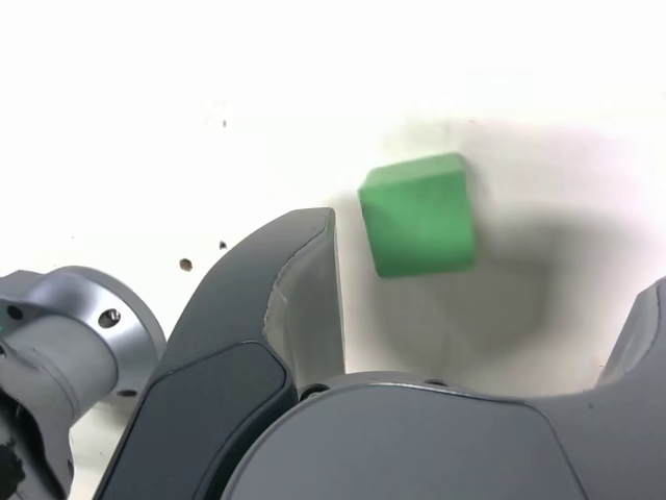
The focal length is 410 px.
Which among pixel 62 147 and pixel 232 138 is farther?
pixel 62 147

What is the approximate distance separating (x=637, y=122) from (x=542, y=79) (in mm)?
41

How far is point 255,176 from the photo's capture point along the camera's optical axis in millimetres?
208

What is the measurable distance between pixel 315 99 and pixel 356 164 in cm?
3.5

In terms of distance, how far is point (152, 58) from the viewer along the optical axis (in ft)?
0.643

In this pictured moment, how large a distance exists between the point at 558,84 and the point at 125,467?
0.187m

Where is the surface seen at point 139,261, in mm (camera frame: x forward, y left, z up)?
(248, 116, -7)

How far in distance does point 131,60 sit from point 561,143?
20.4 cm

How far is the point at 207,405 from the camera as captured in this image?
65 millimetres

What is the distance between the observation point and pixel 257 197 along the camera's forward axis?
0.696 feet

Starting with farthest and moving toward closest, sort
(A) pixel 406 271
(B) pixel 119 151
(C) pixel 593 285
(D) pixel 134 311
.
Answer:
(D) pixel 134 311, (B) pixel 119 151, (C) pixel 593 285, (A) pixel 406 271

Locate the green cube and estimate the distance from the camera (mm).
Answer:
[419,214], 155 mm

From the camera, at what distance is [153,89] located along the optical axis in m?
0.202

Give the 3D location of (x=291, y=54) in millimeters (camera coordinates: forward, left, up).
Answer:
(181, 17, 87)

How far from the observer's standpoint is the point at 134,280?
0.836 ft

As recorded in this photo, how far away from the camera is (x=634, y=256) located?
18.1 cm

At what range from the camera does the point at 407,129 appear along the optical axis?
182mm

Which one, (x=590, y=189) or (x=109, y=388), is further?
(x=109, y=388)
